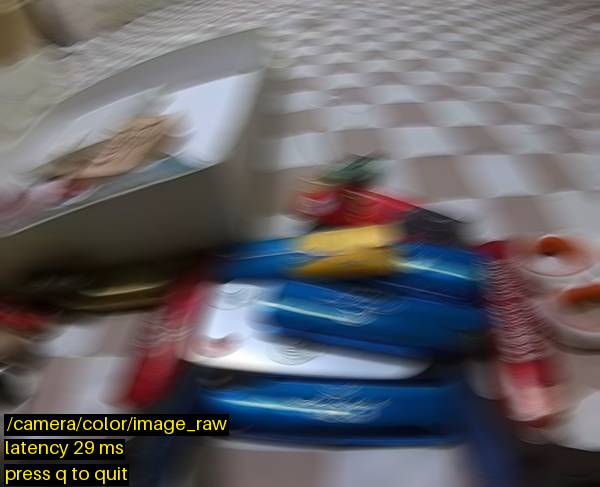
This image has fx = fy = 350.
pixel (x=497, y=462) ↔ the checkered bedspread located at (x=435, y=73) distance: 0.313 m
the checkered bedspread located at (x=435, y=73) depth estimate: 0.276 m
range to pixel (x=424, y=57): 0.309 m
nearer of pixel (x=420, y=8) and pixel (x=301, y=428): pixel (x=301, y=428)
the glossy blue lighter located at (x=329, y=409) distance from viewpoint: 0.096 m
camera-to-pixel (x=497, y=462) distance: 0.059 m
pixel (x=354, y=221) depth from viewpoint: 0.149 m
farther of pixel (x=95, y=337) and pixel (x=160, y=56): pixel (x=160, y=56)
